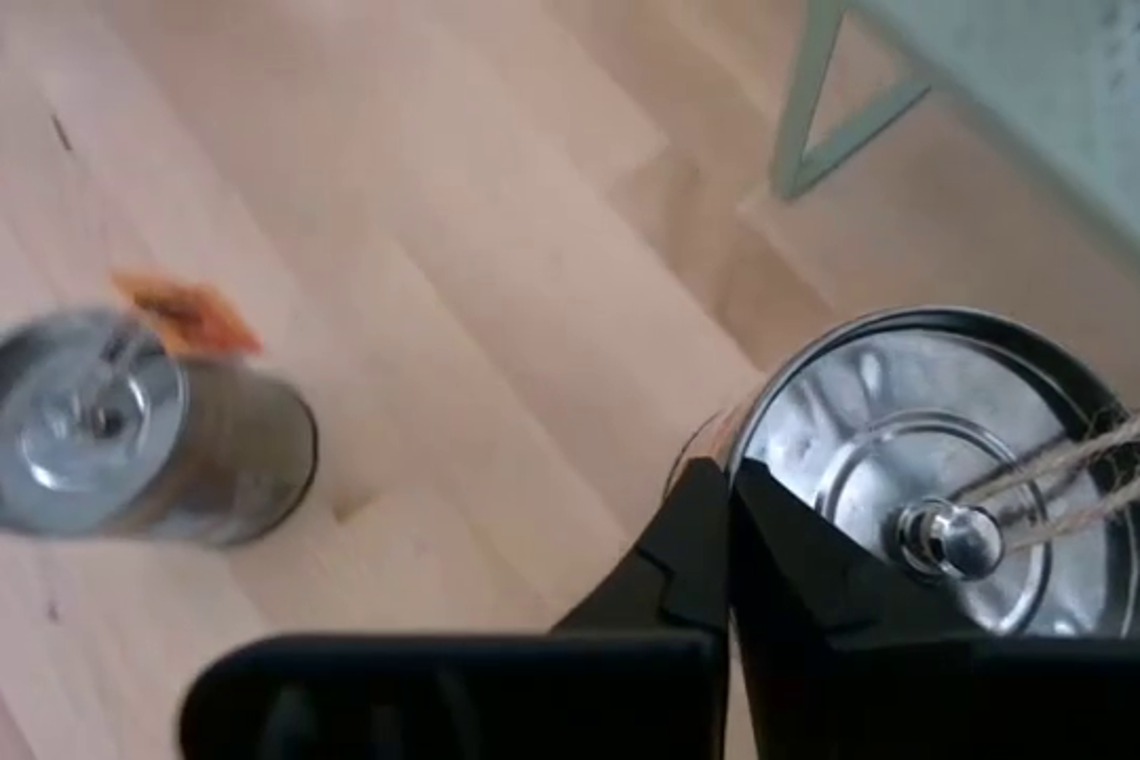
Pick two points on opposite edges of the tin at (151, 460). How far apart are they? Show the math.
Real size ~ 6.7 cm
Edge pixels: (148, 538), (158, 344)
Apparent size = sqrt((158 - 148)**2 + (538 - 344)**2) = 194 px
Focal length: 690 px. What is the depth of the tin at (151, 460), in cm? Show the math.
Depth = focal length * real size / apparent size = 690 * 6.7 / 194 = 23.8 cm
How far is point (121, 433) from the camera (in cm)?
22.1
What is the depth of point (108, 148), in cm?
34.5
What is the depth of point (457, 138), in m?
0.35
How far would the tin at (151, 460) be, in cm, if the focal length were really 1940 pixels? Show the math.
Depth = focal length * real size / apparent size = 1940 * 6.7 / 194 = 67.0 cm
